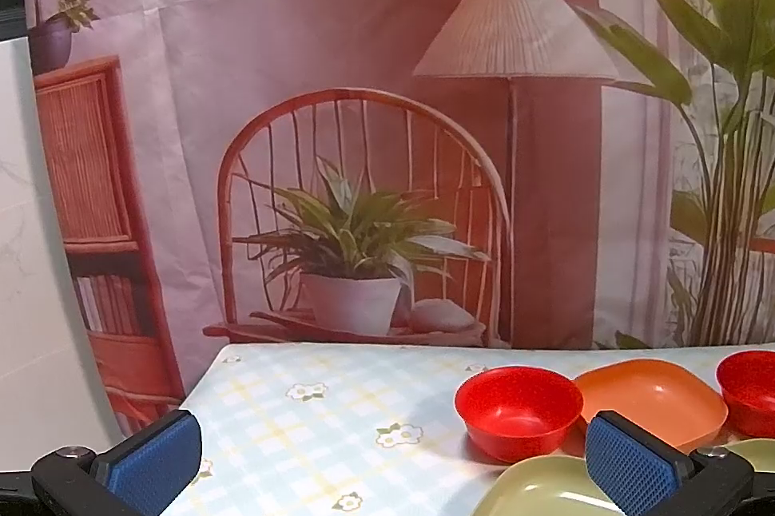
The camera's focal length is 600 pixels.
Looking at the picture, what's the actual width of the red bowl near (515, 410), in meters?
0.114 meters
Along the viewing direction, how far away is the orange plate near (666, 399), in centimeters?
57.2 centimeters
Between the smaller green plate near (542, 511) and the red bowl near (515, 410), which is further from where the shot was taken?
the red bowl
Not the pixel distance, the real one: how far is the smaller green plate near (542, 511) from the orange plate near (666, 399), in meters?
0.209 meters
